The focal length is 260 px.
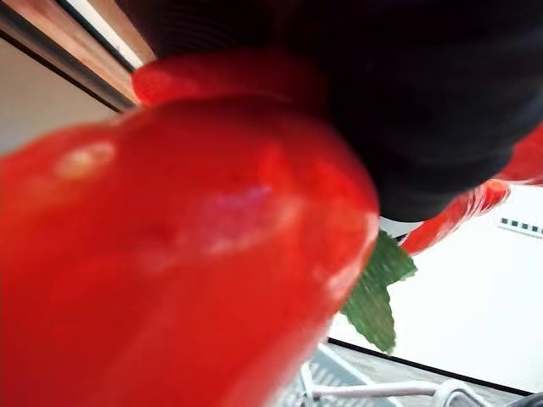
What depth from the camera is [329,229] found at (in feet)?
0.26

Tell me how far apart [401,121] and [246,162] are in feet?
0.13

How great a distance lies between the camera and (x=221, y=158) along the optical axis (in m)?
0.07

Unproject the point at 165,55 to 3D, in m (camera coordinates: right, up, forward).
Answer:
(-0.035, 0.049, 0.080)

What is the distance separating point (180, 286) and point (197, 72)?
6.4 centimetres

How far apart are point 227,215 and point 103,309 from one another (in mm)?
45

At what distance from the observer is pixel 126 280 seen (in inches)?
3.05

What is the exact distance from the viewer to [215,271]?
0.249 ft

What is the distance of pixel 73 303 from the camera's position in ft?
0.24

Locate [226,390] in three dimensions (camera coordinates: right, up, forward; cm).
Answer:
(-1.7, -6.0, 8.5)

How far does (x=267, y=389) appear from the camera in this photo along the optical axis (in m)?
0.09

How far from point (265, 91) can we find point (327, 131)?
0.072 ft

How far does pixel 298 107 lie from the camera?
0.249 ft

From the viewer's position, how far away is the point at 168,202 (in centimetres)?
8.4

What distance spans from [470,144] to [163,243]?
0.290 ft

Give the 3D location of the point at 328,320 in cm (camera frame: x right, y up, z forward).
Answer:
(1.8, -3.9, 9.0)

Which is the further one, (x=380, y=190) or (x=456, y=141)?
(x=380, y=190)

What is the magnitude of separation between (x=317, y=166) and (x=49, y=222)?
8.7cm

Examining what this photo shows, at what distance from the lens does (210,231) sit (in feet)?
0.27
